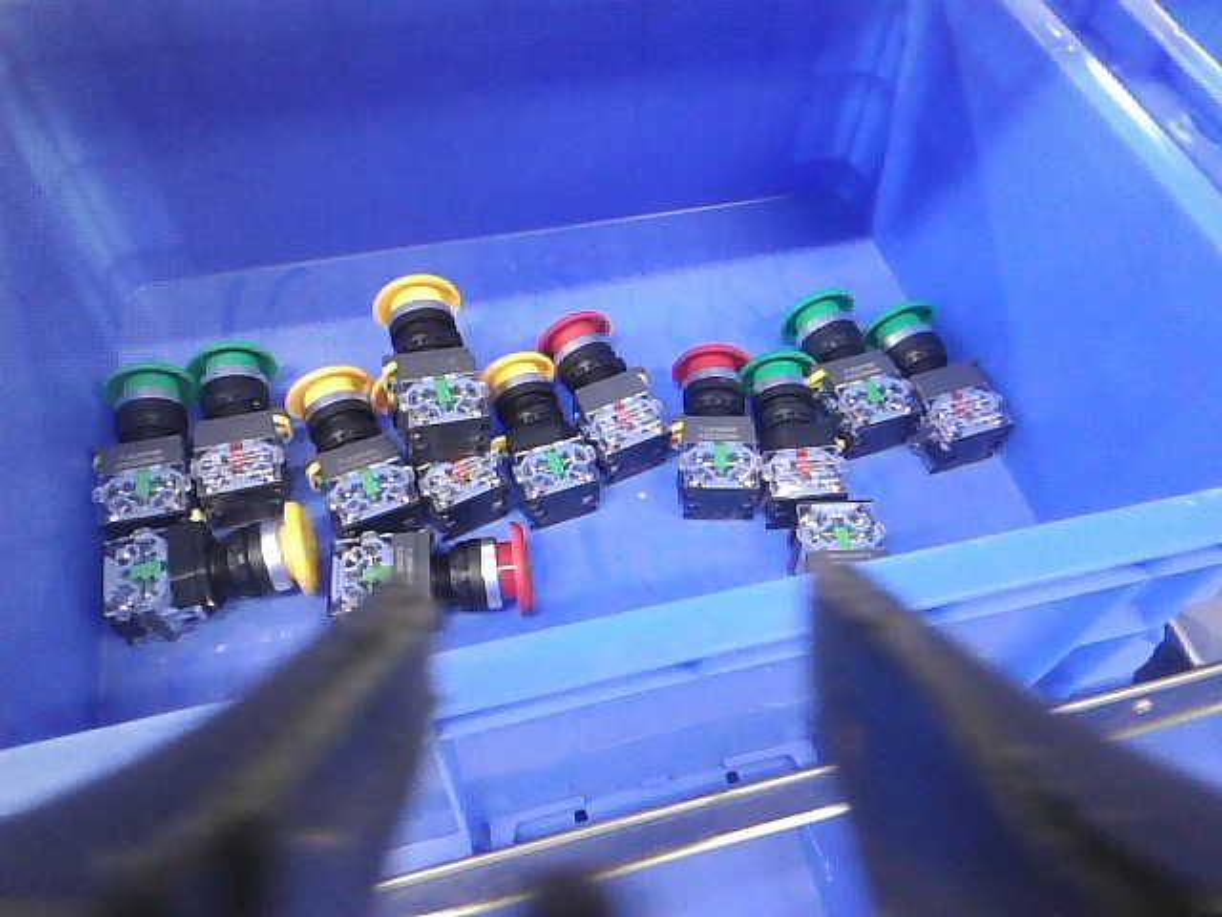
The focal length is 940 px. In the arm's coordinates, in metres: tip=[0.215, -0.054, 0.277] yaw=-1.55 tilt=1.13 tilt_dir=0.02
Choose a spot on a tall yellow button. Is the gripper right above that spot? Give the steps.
Tall yellow button: pixel (417, 308)
Going straight down, the gripper lands: below the picture
Offset right in the picture ≈ -0.080 m
Offset up in the picture ≈ 0.257 m
Picture right, in the arm's axes = (cos(yaw), sin(yaw)) = (cos(-1.55), sin(-1.55)) = (0.021, -1.000)
Picture up, in the arm's axes = (-sin(yaw), cos(yaw)) = (1.000, 0.021)
Move = offset right × picture right + offset up × picture up = -0.080 × (0.021, -1.000) + 0.257 × (1.000, 0.021) = (0.255, 0.085) m
Goal = tip + move = (0.215, -0.054) + (0.255, 0.085) = (0.470, 0.031) m
Length of the move = √(0.255² + 0.085²) = 0.269 m
Lined up (within 0.02 m)? 0.269 ≥ 0.02, so no
